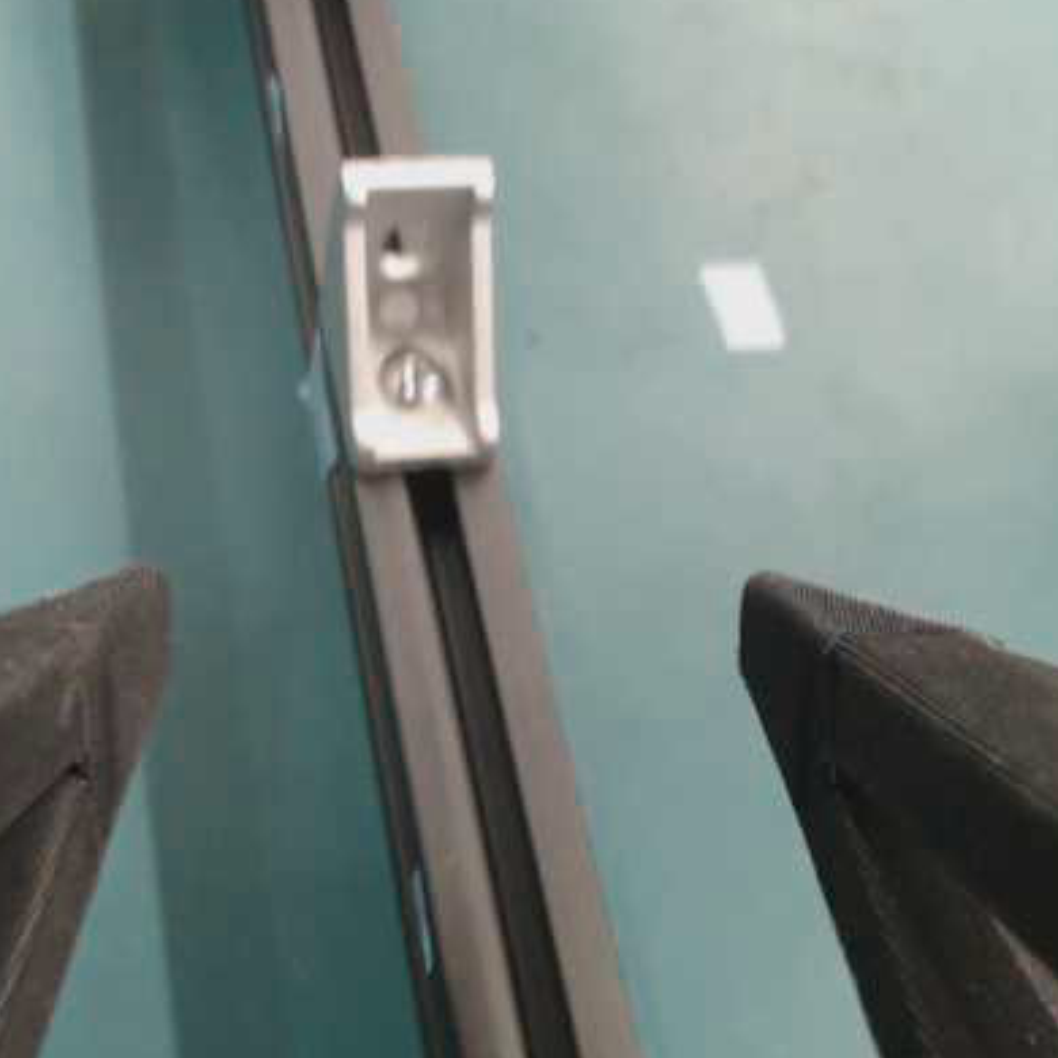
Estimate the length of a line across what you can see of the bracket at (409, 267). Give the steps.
Physical size ≈ 3.8 cm
Edges: (407, 155), (414, 470)
Apparent size = sqrt((414 - 407)^2 + (470 - 155)^2) = 315 px
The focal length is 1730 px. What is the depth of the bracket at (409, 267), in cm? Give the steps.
Distance = focal length * physical size / apparent size = 1730 * 3.8 / 315 = 20.9 cm
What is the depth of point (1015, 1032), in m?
0.124
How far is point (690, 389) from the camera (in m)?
0.277
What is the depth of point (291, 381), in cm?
26.6
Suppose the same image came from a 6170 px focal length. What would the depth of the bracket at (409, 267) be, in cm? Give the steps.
Distance = focal length * physical size / apparent size = 6170 * 3.8 / 315 = 74.4 cm
